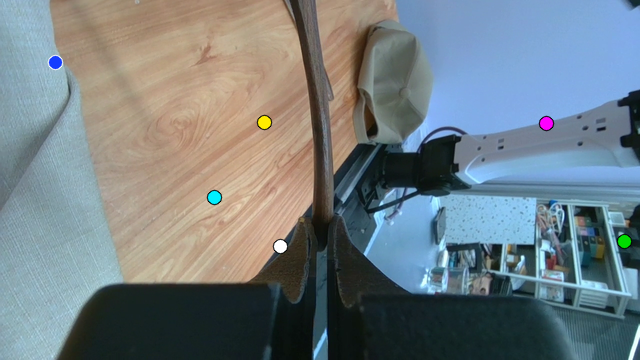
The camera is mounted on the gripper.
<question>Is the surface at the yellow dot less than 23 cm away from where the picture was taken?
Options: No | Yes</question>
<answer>No</answer>
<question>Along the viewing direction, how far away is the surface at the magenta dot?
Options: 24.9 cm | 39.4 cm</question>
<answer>39.4 cm</answer>
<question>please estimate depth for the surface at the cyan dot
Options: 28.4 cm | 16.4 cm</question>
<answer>28.4 cm</answer>
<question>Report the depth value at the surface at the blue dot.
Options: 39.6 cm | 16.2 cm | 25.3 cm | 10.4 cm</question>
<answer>16.2 cm</answer>
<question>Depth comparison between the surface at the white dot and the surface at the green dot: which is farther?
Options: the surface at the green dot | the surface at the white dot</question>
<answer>the surface at the green dot</answer>
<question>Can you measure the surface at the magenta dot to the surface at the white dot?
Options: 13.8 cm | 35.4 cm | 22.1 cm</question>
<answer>35.4 cm</answer>
